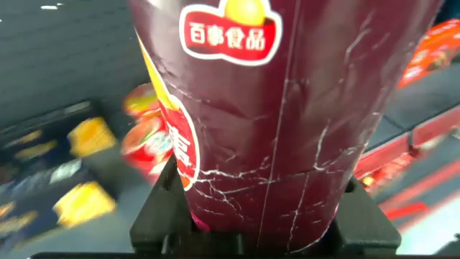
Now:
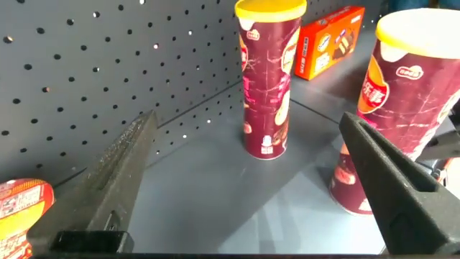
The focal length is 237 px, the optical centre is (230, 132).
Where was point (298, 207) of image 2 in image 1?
hidden
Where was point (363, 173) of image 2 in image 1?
on the gripper
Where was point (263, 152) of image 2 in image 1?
hidden
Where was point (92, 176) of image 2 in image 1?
on the gripper
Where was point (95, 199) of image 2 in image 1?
on the gripper
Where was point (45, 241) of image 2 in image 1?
on the gripper
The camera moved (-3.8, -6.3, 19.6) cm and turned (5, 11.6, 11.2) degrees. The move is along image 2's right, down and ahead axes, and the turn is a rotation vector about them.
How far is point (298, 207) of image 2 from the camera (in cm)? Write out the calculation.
Same point in image 1: hidden, so can't triangulate
Estimated depth ~ 28.6 cm
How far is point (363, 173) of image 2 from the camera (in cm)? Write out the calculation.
Same point in image 1: it moves with the camera, so can't triangulate
Estimated depth ~ 10.3 cm
